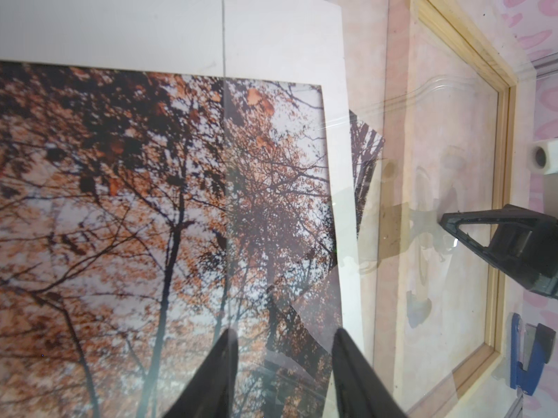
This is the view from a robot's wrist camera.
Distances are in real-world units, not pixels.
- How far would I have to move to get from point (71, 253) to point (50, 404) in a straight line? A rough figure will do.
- Roughly 56 millimetres.
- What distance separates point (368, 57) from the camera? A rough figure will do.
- Roughly 196 millimetres.
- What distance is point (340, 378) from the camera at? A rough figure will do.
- Roughly 82 millimetres.
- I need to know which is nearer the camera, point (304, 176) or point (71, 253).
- Point (71, 253).
